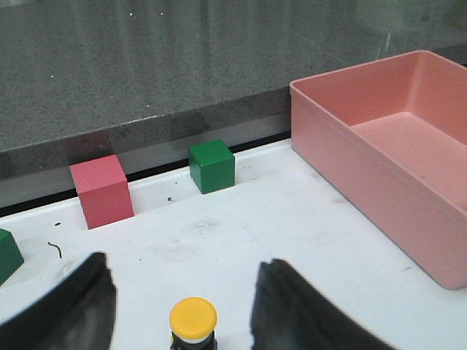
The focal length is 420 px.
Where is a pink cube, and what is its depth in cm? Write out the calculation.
Position in the image: (99, 177)
Edges: (94, 160), (112, 221)
Apparent size = sqrt((112 - 94)^2 + (221 - 160)^2) = 64 px
True size: about 8.0 cm
Depth = focal length * true size / apparent size = 420 * 8.0 / 64 = 52.5 cm
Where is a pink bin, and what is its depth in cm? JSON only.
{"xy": [380, 125], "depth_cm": 66.6}
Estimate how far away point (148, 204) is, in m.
0.56
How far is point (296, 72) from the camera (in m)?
0.62
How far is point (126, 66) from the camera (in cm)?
67.6
